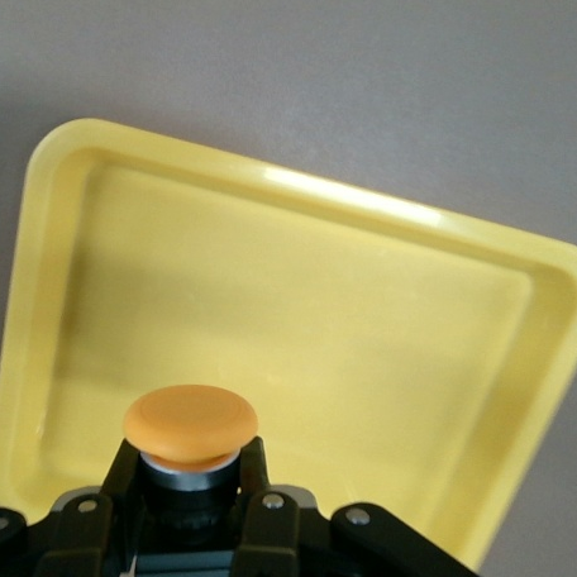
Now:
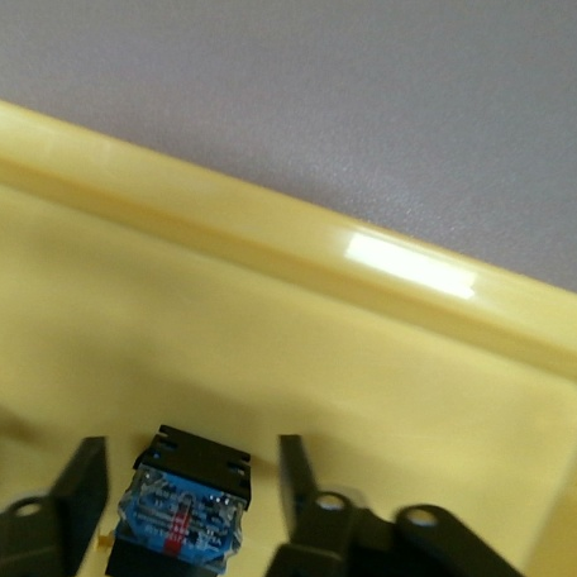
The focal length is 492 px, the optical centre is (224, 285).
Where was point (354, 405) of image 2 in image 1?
[416, 294]
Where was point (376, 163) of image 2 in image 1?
[427, 167]
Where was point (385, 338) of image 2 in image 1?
[432, 258]
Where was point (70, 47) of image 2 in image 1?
[258, 112]
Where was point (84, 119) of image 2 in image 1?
[267, 152]
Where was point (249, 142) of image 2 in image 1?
[360, 159]
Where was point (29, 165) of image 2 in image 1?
[259, 186]
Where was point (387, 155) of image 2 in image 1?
[433, 161]
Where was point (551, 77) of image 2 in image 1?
[516, 116]
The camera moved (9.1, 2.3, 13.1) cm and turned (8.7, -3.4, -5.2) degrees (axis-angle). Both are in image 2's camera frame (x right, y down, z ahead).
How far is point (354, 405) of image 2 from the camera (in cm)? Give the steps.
Same point in image 1: (416, 294)
Lens distortion: small
With the camera's turn undone = (416, 294) rotated by (-8.7, 3.4, 5.2) degrees = (449, 390)
Shift in x = 449 - 354 = 95 px
Pixels from centre = 449 - 224 = 225 px
Depth = (focal length × move right - pixels from centre × move ahead) / shift = (492 × 9.1 - 225 × 13.1) / 95 = (4477.2 - 2947.5) / 95 = 1529.7 / 95 = 16.1 cm
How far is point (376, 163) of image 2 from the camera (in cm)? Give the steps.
Same point in image 1: (427, 167)
Lens distortion: small
With the camera's turn undone = (427, 167) rotated by (-8.7, 3.4, 5.2) degrees = (464, 262)
Shift in y = 262 - 163 = 99 px
Pixels from centre = 262 - 285 = -23 px
Depth = (focal length × move down - pixels from centre × move ahead) / shift = (492 × 2.3 - (-23) × 13.1) / 99 = (1131.6 - (-301.3)) / 99 = 1432.9 / 99 = 14.5 cm
